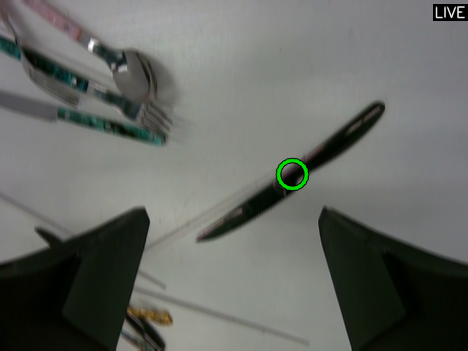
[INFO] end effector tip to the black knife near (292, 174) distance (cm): 13.1
